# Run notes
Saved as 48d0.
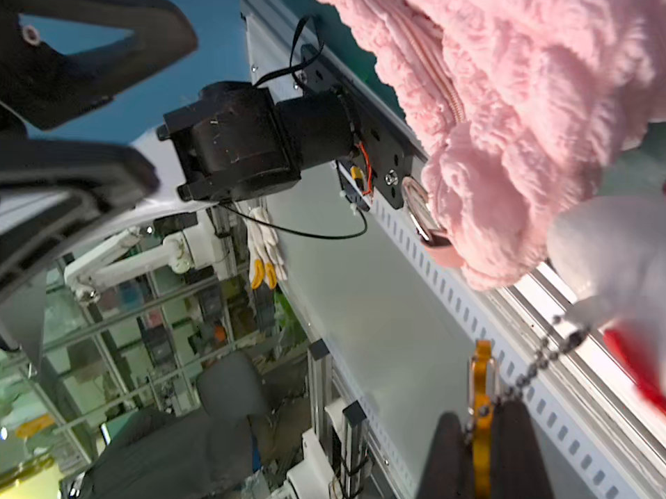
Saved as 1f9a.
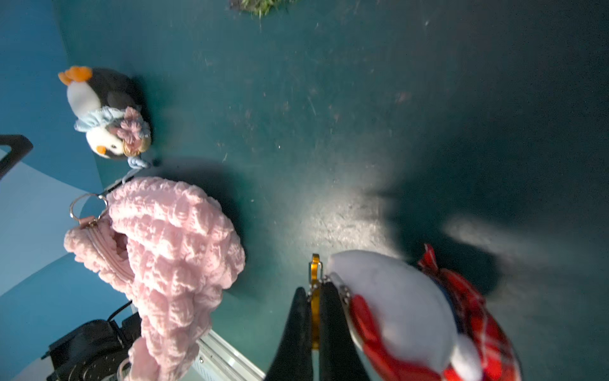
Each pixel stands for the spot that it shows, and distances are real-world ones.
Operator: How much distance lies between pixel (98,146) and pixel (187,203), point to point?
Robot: 18.9 cm
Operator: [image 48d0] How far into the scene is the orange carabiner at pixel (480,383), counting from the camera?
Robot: 9.3 cm
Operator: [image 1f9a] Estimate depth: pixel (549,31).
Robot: 8.4 cm
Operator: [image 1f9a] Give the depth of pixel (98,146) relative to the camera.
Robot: 28.1 cm
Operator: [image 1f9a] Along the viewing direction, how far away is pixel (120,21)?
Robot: 29.1 cm
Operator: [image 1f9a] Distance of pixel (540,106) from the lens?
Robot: 9.0 cm
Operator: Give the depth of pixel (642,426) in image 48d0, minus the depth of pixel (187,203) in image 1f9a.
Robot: 4.4 cm
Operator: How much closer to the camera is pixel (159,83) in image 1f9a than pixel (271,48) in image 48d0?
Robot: 36.6 cm
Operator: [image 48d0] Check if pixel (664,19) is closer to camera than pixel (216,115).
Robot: Yes
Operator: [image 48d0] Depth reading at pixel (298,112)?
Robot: 42.4 cm
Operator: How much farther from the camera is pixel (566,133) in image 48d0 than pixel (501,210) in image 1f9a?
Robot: 2.1 cm
